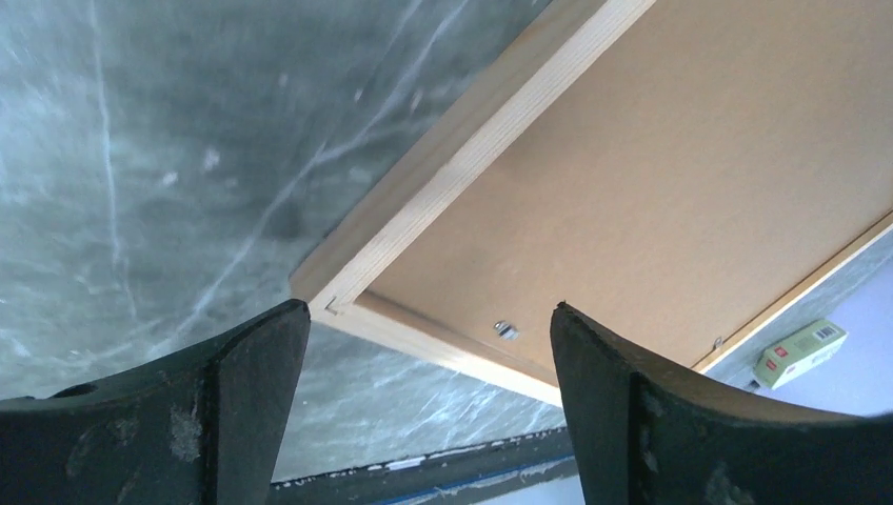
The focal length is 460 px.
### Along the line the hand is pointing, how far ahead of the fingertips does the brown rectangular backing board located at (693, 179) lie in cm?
Estimated 10.8cm.

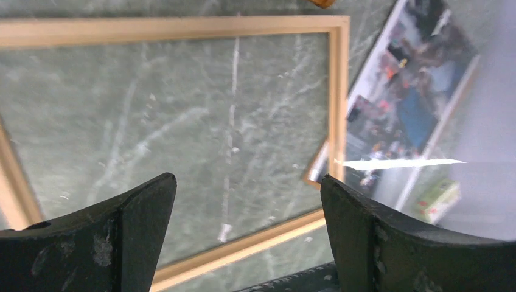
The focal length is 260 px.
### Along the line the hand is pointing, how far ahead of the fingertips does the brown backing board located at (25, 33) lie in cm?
Estimated 13.9cm.

